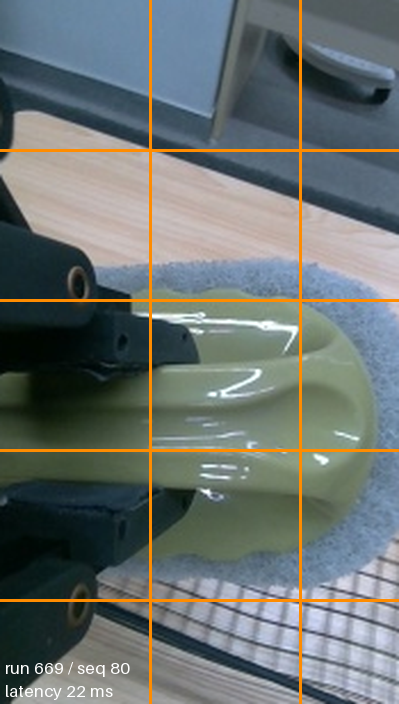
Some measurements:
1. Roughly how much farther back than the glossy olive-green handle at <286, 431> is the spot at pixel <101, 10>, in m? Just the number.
1.21
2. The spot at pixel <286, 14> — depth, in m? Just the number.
1.22
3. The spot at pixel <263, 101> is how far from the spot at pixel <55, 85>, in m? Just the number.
0.67
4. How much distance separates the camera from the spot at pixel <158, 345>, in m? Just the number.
0.09
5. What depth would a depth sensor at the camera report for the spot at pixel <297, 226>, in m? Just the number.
0.45
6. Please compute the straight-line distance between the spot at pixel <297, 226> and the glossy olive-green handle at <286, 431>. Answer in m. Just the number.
0.39
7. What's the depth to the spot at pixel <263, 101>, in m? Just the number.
1.68
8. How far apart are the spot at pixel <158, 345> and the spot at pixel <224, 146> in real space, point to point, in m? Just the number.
1.56
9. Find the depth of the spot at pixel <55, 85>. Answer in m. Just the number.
1.51
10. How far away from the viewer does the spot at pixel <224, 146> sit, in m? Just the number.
1.52
